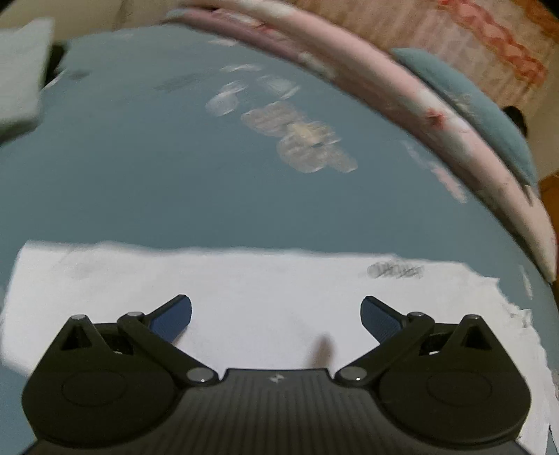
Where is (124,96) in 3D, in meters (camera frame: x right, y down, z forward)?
(-0.210, -0.194, 0.276)

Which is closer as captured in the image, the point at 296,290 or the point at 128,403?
the point at 128,403

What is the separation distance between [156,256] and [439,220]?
44.9cm

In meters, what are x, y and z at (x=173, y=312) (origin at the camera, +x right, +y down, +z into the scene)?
(-0.050, 0.037, 0.114)

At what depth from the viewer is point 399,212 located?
351 millimetres

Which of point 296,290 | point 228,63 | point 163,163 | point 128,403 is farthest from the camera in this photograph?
point 228,63

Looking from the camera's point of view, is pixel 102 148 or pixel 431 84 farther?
pixel 431 84

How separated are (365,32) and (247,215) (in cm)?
227.8

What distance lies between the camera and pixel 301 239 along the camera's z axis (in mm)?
237

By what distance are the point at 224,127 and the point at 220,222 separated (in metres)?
0.157

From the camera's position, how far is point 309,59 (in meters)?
0.678

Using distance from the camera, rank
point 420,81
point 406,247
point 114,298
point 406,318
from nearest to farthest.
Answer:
point 406,318, point 114,298, point 406,247, point 420,81

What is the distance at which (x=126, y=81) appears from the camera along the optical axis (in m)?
0.303

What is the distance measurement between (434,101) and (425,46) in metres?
1.604

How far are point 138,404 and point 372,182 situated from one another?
389mm

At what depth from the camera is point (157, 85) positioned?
31.8 cm

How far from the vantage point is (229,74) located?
431 mm

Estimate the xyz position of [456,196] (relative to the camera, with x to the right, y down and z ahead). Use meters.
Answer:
(0.463, -0.104, 0.550)

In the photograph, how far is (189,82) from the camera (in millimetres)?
359

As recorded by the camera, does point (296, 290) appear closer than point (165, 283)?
No

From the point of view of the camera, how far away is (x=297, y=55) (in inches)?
26.67

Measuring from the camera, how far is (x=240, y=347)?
15.6cm

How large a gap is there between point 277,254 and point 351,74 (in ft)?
2.364
